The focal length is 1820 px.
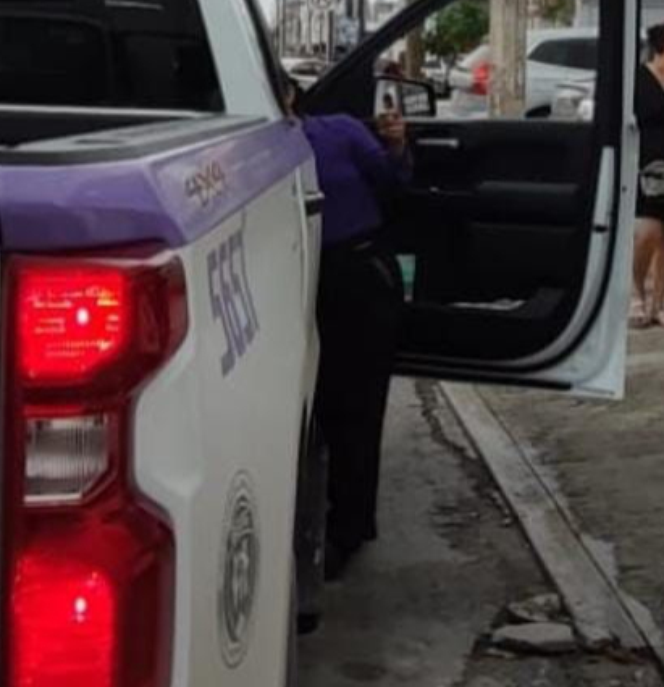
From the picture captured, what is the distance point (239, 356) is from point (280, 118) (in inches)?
80.5

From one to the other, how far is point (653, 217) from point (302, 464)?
5.60 meters

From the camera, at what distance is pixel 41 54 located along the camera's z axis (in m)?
4.59

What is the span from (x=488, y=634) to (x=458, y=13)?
143 feet

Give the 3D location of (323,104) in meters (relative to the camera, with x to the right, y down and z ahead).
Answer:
(-0.02, -0.76, 5.80)

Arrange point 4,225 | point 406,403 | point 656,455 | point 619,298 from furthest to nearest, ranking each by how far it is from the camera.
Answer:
1. point 406,403
2. point 656,455
3. point 619,298
4. point 4,225

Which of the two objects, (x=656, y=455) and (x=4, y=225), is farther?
(x=656, y=455)

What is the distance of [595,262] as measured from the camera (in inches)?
215

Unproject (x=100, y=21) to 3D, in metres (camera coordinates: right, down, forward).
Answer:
(-0.57, -0.80, 4.64)

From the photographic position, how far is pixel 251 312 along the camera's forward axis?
2.50 m

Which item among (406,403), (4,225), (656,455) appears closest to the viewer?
(4,225)

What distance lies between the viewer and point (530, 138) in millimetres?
6373

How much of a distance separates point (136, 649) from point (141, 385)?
0.95ft

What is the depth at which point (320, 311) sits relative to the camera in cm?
544

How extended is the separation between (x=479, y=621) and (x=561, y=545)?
0.78 m

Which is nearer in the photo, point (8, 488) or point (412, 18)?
point (8, 488)

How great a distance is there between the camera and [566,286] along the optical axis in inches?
222

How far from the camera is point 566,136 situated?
6338 mm

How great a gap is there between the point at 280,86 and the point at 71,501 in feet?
10.6

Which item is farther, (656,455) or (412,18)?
(656,455)

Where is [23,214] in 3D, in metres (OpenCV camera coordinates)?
(-0.31, -0.13, 1.89)

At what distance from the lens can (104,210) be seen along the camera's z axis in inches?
75.1

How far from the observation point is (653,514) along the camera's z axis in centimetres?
649
